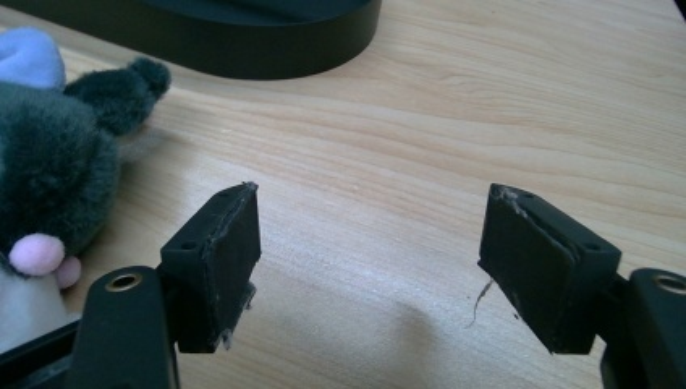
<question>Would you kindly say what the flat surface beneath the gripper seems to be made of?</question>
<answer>It seems to be made of light-coloured wood or a wood-grain laminate.</answer>
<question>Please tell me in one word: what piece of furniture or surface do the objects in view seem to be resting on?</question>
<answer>Table</answer>
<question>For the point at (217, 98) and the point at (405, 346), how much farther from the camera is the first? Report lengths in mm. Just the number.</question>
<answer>56</answer>
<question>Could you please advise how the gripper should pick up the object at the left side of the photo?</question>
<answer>Close the jaws gently around its body, since it is soft and will squash easily.</answer>
